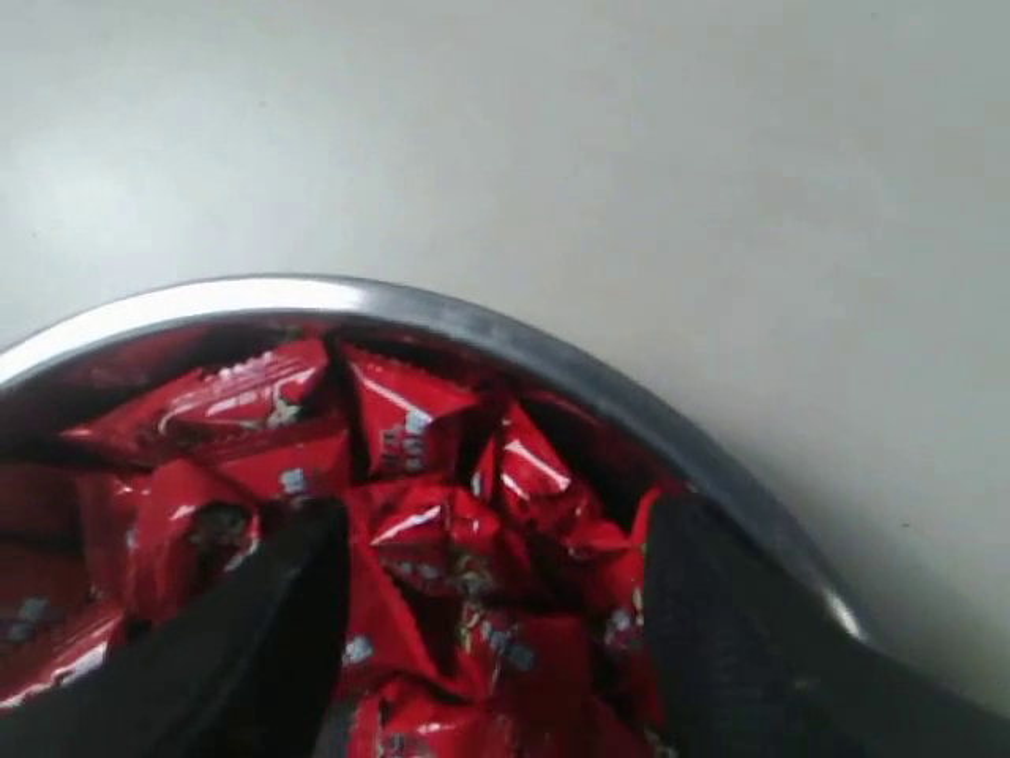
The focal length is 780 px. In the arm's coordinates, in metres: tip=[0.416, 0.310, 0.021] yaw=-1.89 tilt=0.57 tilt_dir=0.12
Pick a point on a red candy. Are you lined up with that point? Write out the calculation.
Red candy: at (261, 394)
Spot straight below the gripper: (515, 546)
Gap right in the image ≈ -0.050 m
Gap up in the image ≈ 0.026 m
Image right, in the arm's axes = (cos(yaw), sin(yaw)) = (cos(-1.89), sin(-1.89)) = (-0.314, -0.949)
Image up, in the arm's axes = (-sin(yaw), cos(yaw)) = (0.949, -0.314)
Move = gap right · image right + gap up · image up = -0.050 · (-0.314, -0.949) + 0.026 · (0.949, -0.314) = (0.040, 0.039) m
New position = tip + move = (0.416, 0.310) + (0.040, 0.039) = (0.456, 0.349) m
Length of the move = √(0.040² + 0.039²) = 0.056 m
Lined up (within 0.02 m)? 0.056 ≥ 0.02, so no
